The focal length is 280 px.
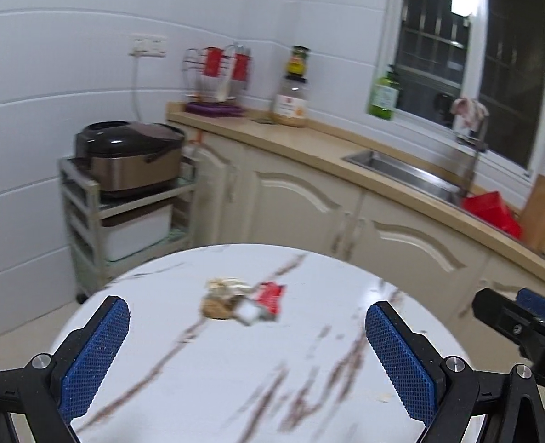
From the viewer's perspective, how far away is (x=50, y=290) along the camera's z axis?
100.6cm

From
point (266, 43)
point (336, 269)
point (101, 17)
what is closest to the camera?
point (336, 269)

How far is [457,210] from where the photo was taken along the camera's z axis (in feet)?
2.745

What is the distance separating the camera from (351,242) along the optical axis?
1.018 meters

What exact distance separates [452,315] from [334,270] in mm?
690

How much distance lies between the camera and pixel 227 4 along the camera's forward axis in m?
1.184

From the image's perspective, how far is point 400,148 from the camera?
53.24 inches

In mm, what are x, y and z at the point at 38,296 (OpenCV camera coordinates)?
(-982, 320, 954)

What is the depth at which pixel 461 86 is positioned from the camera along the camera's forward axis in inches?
45.29

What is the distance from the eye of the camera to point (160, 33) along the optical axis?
3.259ft

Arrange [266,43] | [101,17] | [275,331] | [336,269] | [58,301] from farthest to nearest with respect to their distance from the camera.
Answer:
[266,43]
[58,301]
[101,17]
[336,269]
[275,331]

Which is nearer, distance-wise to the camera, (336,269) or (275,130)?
(336,269)

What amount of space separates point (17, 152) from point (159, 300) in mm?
855

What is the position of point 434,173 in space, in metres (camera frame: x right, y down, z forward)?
(0.765, -0.226, 1.250)

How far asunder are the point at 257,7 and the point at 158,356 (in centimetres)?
159.2

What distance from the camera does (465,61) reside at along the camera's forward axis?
109.3 cm

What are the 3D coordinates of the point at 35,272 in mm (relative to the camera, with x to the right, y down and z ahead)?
(-946, 205, 916)

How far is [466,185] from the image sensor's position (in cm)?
114.7

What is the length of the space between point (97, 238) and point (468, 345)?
1.372 meters

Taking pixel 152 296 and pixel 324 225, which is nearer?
pixel 152 296

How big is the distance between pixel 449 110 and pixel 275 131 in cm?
88.7

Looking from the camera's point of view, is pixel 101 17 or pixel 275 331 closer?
pixel 275 331

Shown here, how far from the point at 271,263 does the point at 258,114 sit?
1.120 metres
